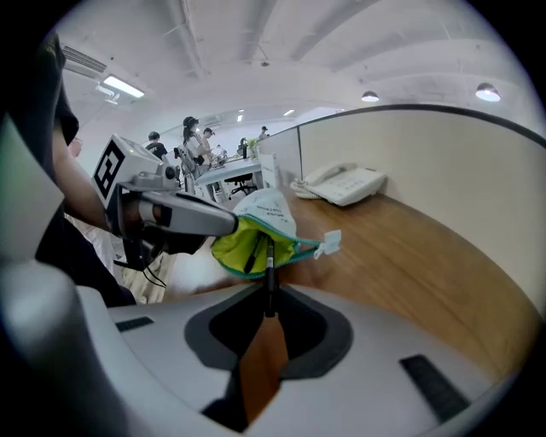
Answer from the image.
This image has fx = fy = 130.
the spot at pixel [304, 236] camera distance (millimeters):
245
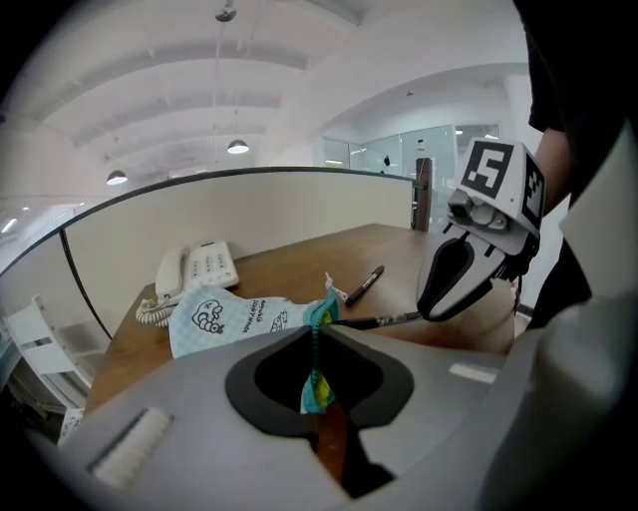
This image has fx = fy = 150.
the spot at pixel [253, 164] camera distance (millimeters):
4285
